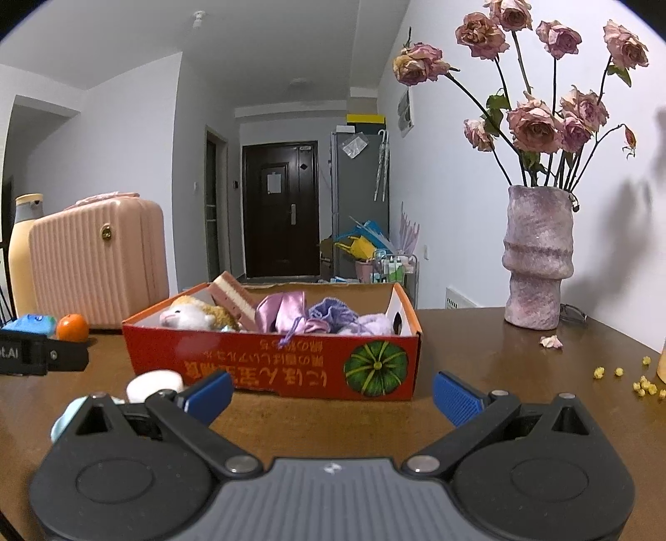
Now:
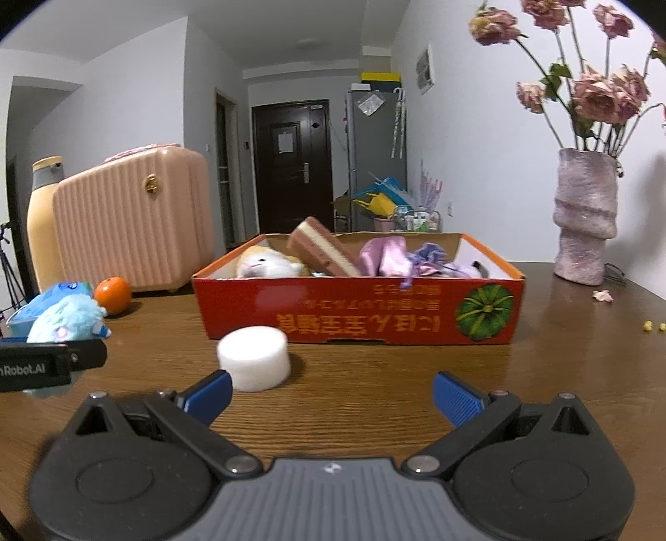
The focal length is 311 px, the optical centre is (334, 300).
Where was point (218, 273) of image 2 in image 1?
[146, 320]
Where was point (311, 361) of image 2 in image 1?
hidden
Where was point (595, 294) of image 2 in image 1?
[543, 340]
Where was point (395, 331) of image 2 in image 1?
[285, 384]
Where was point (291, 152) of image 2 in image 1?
[280, 192]
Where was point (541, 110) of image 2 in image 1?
[491, 148]
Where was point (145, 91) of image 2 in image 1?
[137, 125]
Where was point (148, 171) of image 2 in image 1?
[104, 220]
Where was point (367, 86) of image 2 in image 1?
[352, 128]
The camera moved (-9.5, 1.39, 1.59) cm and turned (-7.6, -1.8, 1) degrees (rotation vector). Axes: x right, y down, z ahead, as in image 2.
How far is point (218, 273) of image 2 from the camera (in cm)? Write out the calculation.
Same point in image 1: (146, 320)
Lens distortion: too large to triangulate
Estimated depth ≈ 33.7 cm
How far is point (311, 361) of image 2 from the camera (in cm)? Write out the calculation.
Same point in image 1: hidden, so can't triangulate
Estimated depth ≈ 27.8 cm
